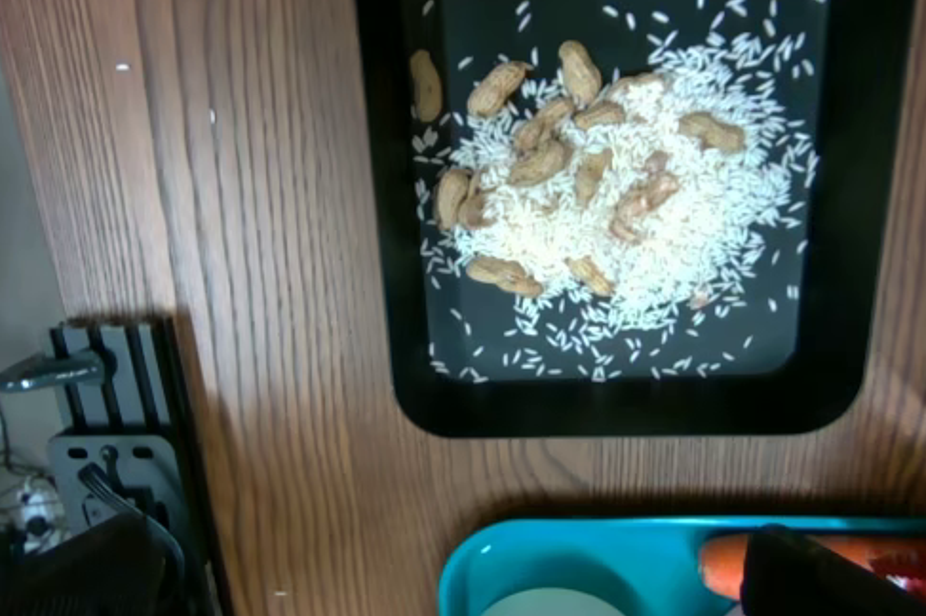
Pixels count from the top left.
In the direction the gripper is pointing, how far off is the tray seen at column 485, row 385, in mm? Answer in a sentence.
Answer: Moving straight along its axis, the tool tip reaches the level of the tray seen at column 485, row 385 after 184 millimetres.
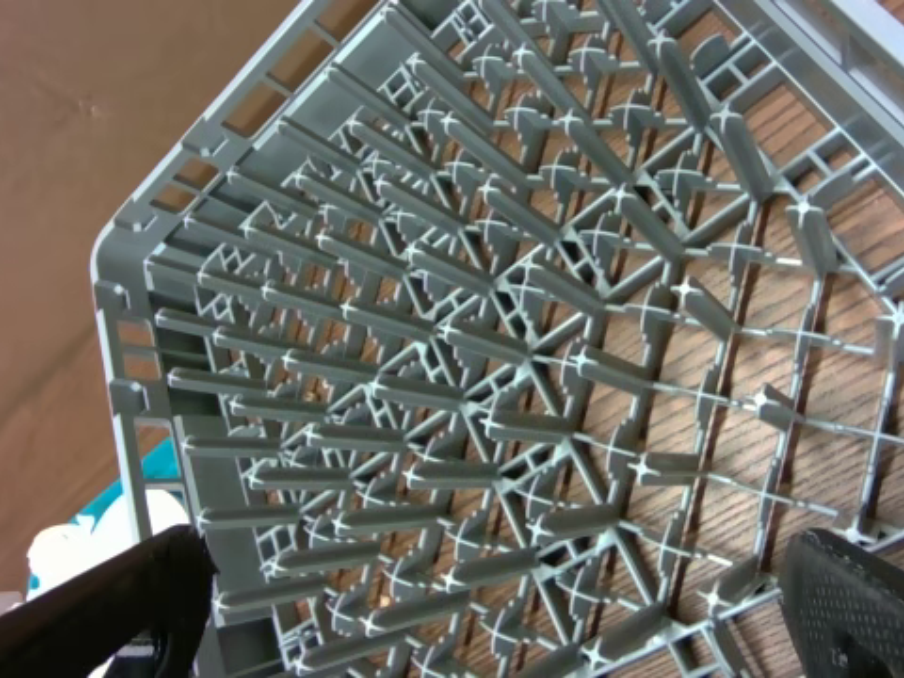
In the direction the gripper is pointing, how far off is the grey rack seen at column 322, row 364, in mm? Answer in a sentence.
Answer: Moving straight along its axis, the tool tip reaches the level of the grey rack seen at column 322, row 364 after 263 millimetres.
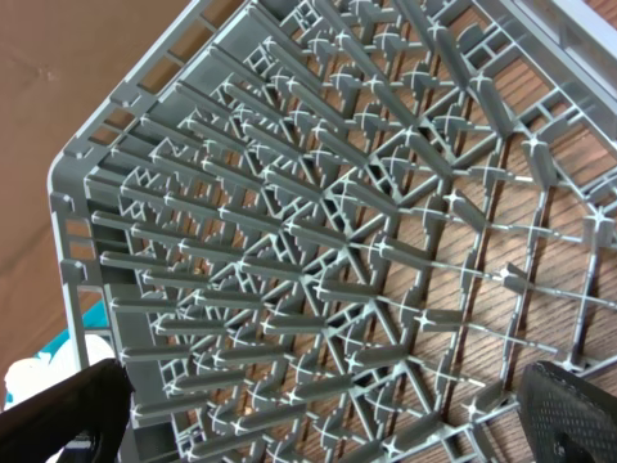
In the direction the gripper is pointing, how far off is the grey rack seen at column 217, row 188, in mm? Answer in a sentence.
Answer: Moving straight along its axis, the tool tip reaches the level of the grey rack seen at column 217, row 188 after 370 millimetres.
